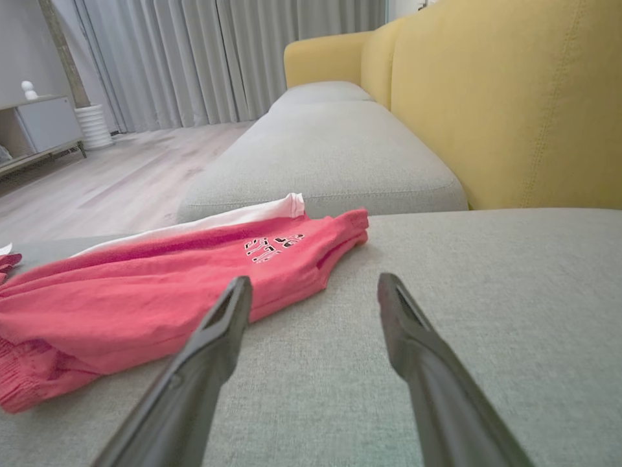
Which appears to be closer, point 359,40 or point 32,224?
point 32,224

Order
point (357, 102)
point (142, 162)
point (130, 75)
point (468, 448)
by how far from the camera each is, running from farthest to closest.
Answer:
point (130, 75)
point (142, 162)
point (357, 102)
point (468, 448)

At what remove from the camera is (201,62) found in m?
3.301

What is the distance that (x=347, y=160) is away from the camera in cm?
65.2

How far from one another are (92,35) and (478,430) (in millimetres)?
4309

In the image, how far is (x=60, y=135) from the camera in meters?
2.406

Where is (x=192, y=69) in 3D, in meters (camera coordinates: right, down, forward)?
(-1.195, -1.652, 3.342)

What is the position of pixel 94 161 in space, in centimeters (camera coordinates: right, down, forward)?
(-171.7, -57.4, 255.9)

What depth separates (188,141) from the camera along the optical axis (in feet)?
9.272

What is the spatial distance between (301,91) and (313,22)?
1.551 meters

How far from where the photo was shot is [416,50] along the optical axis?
102.9 cm

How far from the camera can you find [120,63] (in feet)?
10.874

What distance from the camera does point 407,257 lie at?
29.1 cm

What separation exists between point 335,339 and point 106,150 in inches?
129.78

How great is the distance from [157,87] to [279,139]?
3.232 meters

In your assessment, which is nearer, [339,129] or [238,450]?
[238,450]

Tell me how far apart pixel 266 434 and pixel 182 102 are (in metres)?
3.875

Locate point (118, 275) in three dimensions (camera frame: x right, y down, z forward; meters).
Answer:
(-0.148, 0.032, 0.241)

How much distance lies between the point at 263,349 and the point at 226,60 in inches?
144.23

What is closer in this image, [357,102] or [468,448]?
[468,448]

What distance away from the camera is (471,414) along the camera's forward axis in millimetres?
58

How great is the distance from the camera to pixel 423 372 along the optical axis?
0.072 metres

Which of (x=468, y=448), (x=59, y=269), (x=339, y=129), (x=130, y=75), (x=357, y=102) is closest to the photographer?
(x=468, y=448)
